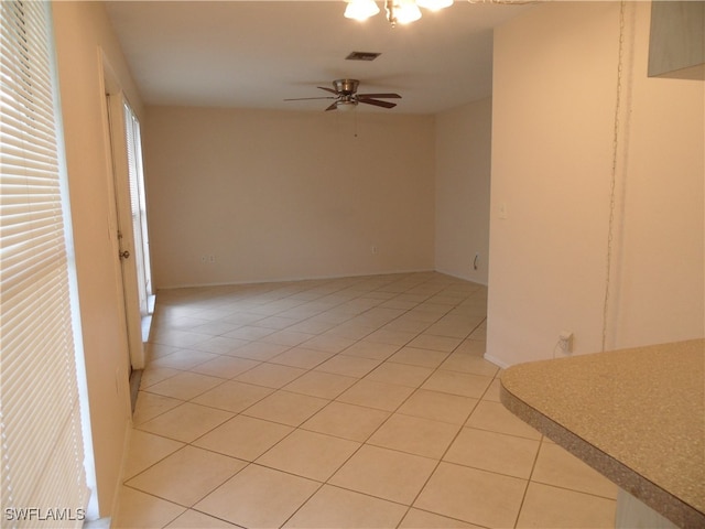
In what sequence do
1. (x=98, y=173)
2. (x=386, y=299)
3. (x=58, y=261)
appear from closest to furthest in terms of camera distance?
(x=58, y=261) → (x=98, y=173) → (x=386, y=299)

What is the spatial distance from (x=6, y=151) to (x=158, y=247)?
564 cm

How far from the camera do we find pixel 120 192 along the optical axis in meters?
3.16

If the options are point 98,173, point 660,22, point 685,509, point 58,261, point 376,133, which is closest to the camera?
point 685,509

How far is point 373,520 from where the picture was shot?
1875 millimetres

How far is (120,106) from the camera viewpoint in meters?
3.09

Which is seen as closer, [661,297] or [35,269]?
[35,269]

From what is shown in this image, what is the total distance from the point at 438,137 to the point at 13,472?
698 cm

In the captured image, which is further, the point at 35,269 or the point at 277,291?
the point at 277,291

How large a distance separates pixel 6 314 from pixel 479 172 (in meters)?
5.93

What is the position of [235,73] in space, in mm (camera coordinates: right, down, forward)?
(-1098, -1789, 4406)

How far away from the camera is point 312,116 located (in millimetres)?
6703

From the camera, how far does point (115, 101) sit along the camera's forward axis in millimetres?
3051

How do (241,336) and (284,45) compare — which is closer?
(284,45)

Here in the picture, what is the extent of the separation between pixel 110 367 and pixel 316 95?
416 cm

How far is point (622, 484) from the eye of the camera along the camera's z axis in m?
0.70

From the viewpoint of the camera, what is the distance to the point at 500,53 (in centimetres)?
322

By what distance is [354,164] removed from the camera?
7027 mm

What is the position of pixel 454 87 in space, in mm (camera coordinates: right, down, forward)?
(1124, -1950, 5191)

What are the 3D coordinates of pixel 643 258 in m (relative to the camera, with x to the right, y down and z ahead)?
(1.43, -0.03, 2.32)

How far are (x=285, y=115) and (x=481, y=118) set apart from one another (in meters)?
2.67

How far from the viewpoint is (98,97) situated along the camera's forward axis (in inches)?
86.6

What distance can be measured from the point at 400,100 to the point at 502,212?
3142 millimetres
